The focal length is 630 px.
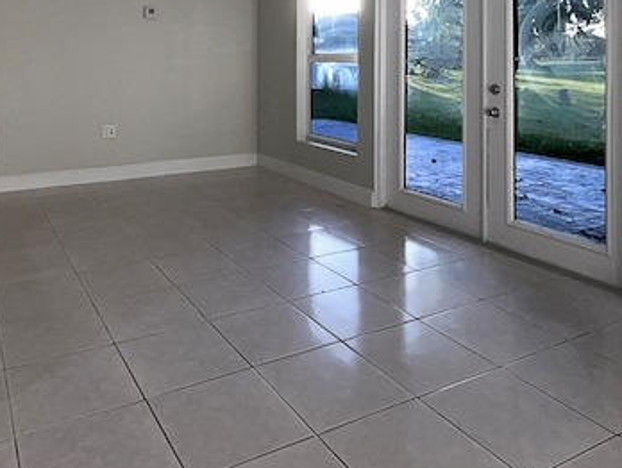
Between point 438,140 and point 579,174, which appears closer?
point 579,174

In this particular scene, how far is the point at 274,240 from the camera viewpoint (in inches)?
168

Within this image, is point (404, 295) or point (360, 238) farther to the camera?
point (360, 238)

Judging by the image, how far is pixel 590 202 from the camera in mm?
3688

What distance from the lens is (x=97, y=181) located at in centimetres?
603

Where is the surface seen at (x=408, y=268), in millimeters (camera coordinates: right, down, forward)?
(563, 208, 3786)

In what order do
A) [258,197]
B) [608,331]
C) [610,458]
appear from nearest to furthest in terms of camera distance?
[610,458] → [608,331] → [258,197]

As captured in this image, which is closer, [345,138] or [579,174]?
[579,174]

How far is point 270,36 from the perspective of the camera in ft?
21.6

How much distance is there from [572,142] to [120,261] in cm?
271

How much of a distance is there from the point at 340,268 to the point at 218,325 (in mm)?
1079

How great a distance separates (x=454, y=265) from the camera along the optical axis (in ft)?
12.7

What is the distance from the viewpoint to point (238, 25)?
6.68 m

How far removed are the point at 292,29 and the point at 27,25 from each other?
246 cm

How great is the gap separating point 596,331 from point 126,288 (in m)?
2.30

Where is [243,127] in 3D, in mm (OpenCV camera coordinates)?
(-747, -1160, 6896)

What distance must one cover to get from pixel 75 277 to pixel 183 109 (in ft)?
11.1

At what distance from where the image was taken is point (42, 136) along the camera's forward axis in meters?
5.66

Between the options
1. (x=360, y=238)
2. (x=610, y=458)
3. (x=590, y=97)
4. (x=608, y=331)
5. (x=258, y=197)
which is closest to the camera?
(x=610, y=458)

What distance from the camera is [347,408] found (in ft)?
7.26

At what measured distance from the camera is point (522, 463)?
1941mm

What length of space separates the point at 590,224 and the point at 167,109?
4.20 m

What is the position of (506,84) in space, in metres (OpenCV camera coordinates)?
(1.20, -0.92, 4.07)
